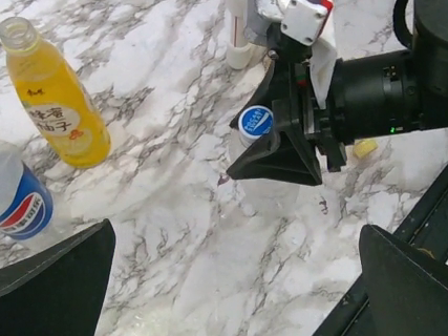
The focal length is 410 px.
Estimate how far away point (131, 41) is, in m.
0.609
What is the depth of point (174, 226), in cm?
50.9
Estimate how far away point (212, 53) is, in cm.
61.5
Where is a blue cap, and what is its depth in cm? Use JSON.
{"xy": [255, 123], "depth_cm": 31.3}
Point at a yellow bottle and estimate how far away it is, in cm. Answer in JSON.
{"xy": [55, 98], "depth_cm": 40.2}
